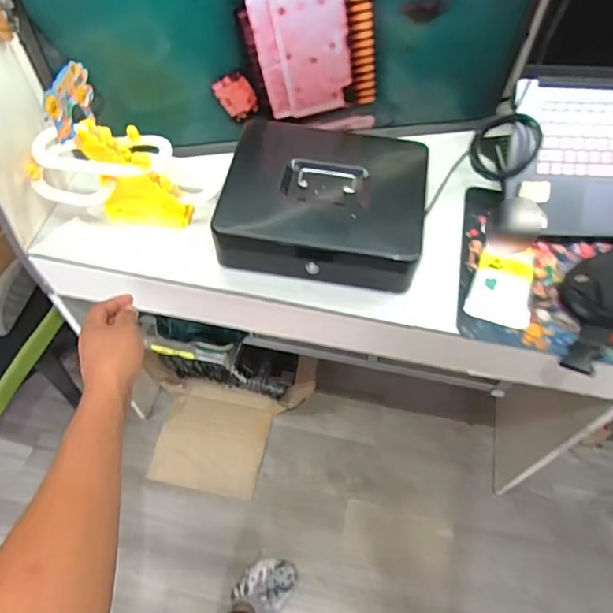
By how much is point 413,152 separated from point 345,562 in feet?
3.269

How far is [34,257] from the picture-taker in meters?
0.803

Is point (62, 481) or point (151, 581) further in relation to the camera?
point (151, 581)

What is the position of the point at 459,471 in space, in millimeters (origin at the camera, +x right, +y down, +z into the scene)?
(404, 435, 1361)

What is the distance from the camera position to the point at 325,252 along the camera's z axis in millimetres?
720

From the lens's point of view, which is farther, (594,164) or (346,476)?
(346,476)

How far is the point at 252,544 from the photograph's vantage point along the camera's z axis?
1.293 metres

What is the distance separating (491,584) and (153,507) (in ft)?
2.795

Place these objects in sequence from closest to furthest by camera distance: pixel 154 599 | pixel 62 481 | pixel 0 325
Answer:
pixel 62 481 → pixel 0 325 → pixel 154 599

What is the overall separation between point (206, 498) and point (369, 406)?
49.1cm

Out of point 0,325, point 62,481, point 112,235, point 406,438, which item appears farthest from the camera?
point 406,438

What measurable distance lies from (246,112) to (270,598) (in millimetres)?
1045

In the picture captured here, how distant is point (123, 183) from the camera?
76.0 cm

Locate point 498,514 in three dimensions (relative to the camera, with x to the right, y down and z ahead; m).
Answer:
(0.489, 0.529, 1.315)

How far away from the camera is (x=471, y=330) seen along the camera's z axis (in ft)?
2.381

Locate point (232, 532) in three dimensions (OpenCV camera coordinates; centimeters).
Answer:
(-18.6, 56.9, 130.1)

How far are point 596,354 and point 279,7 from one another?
0.625 meters

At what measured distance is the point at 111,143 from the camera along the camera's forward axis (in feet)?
2.346

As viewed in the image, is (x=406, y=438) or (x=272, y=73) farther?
(x=406, y=438)

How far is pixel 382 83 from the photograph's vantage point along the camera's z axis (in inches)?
37.38

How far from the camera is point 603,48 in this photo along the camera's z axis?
1.332 m

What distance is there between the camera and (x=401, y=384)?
142.5cm

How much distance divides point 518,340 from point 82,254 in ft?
2.207
